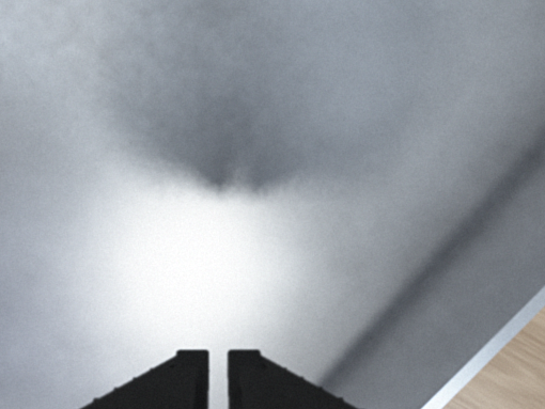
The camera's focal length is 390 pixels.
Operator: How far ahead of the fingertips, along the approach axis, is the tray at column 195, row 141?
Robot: Roughly 0.049 metres
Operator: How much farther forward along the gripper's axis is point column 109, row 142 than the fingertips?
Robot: Roughly 0.050 metres
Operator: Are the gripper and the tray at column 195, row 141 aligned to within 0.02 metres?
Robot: No
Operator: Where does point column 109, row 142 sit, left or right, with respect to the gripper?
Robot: Left
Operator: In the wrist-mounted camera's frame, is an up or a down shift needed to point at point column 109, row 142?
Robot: Up
